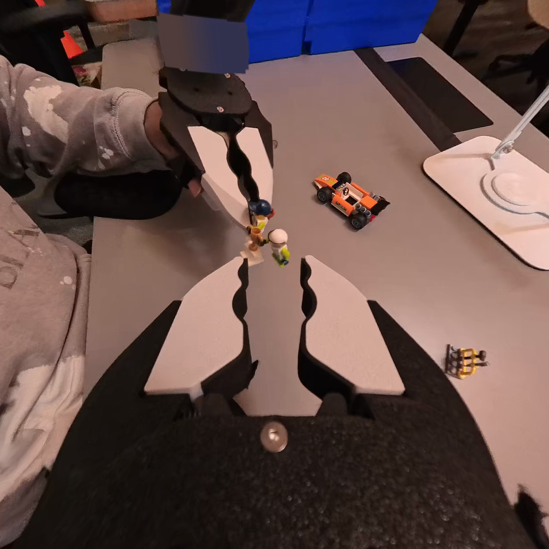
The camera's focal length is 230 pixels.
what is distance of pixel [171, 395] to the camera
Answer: 0.061 m.
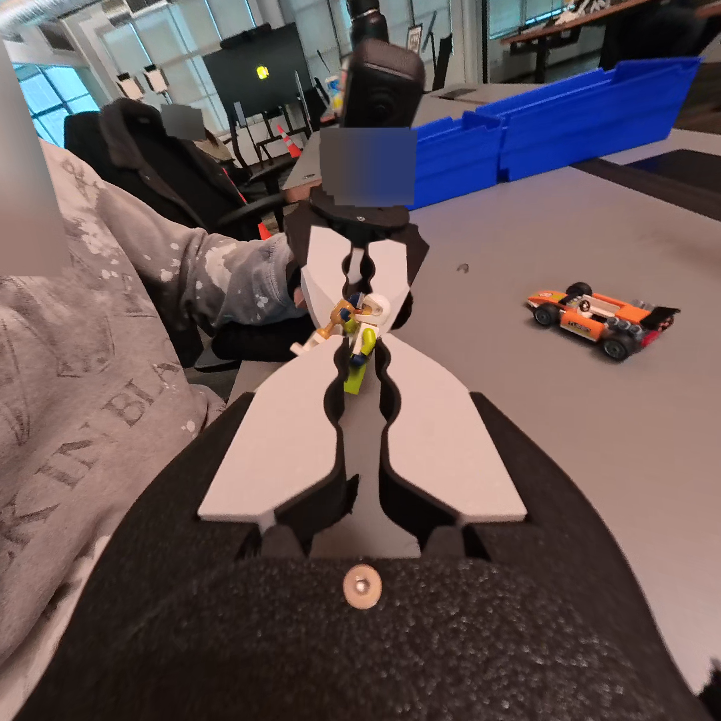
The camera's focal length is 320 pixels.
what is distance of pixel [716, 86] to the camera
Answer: 2.927 m.
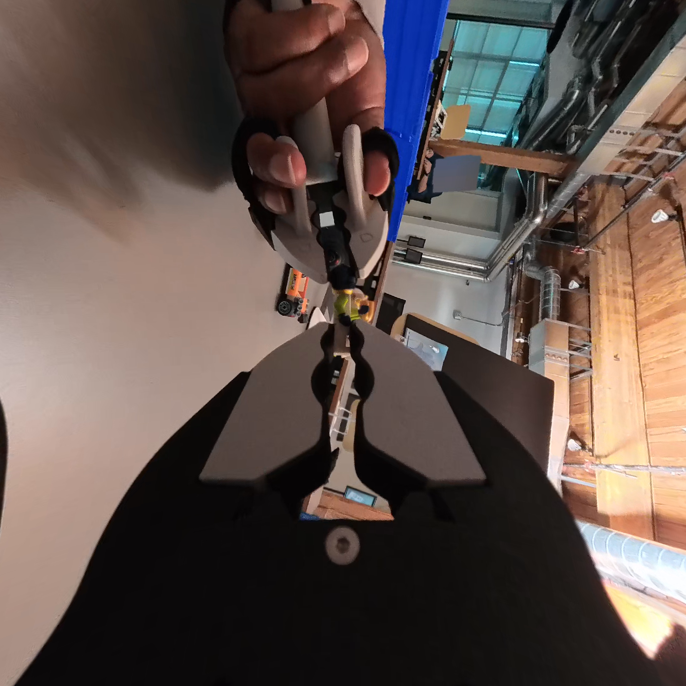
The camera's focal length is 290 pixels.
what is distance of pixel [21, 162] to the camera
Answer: 0.097 m.
